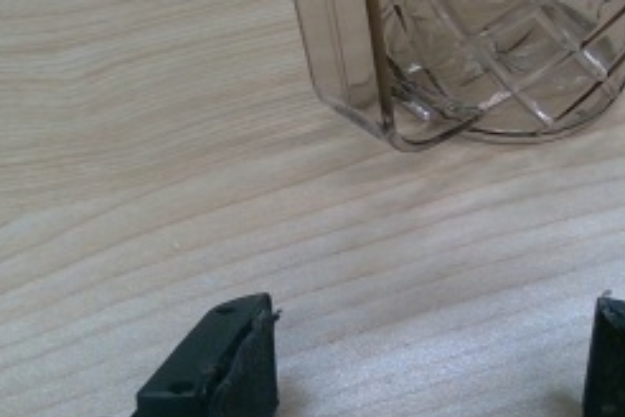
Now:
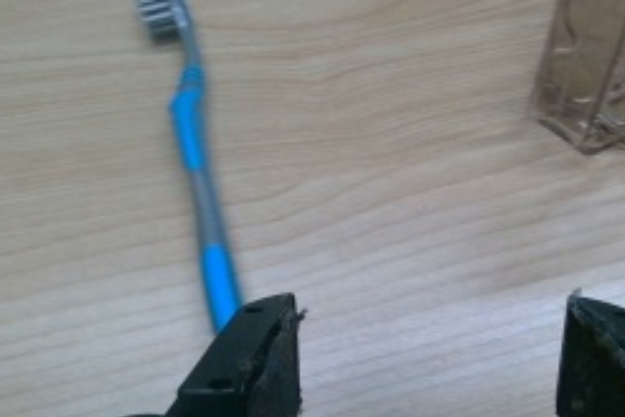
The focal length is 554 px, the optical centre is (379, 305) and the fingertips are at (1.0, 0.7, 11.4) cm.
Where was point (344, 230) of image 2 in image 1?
[60, 283]
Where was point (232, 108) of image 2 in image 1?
out of view
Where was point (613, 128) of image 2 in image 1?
[453, 112]
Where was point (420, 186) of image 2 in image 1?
[184, 213]
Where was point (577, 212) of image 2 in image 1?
[415, 231]
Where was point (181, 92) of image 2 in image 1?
out of view
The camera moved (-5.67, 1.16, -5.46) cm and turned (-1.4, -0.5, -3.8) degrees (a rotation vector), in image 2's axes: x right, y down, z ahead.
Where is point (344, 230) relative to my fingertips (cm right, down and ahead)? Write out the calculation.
Same point in image 1: (60, 283)
Lens distortion: small
With the camera's turn undone = (60, 283) rotated by (1.4, 0.5, 3.8) degrees = (68, 249)
Shift in x = 68 - 344 = -276 px
Pixels from centre = 68 - 379 = -311 px
Depth = (focal length × move right - pixels from centre × move ahead) / shift = (554 × (-5.67) - (-311) × (-5.46)) / (-276) = (-3141.18 - 1698.06) / (-276) = -4839.24 / (-276) = 17.5 cm
Right of the camera = (x - centre x) × depth / focal length = (344 - 379) × 17.5 / 554 = -1.1 cm
Down from the camera = (y - centre y) × depth / focal length = (230 - 305) × 17.5 / 554 = -2.4 cm
Offset = (right, down, depth) - fingertips = (-1.1, -2.4, 17.5) - (1.0, 0.7, 11.4) = (-2.1, -3.1, 6.1) cm
Between the fingers? no
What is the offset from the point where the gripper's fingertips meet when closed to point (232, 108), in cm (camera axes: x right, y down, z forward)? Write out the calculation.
Same point in image 1: out of view, so can't triangulate
Depth ≈ 19.9 cm
Right of the camera = (x - centre x) × depth / focal length = (232 - 379) × 19.9 / 554 = -5.3 cm
Down from the camera = (y - centre y) × depth / focal length = (108 - 305) × 19.9 / 554 = -7.1 cm
Offset = (right, down, depth) - fingertips = (-5.3, -7.1, 19.9) - (1.0, 0.7, 11.4) = (-6.3, -7.8, 8.5) cm
Between the fingers? no
